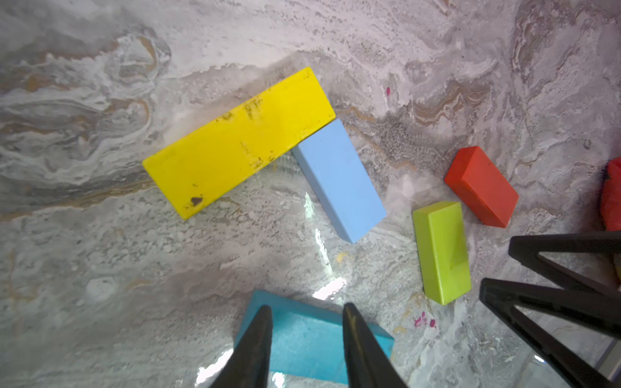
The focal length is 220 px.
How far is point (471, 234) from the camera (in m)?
0.177
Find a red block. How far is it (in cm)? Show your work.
Location: (481, 187)
Endpoints: (455, 156), (510, 218)
Span in the image = √((510 − 455)² + (218 − 156)²) = 83 px
True span ≈ 6.4 cm
Distance = focal length × true span ÷ span in the image = 220 × 6.4 ÷ 83 = 17.0 cm
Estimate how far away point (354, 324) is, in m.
0.080
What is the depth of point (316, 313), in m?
0.121
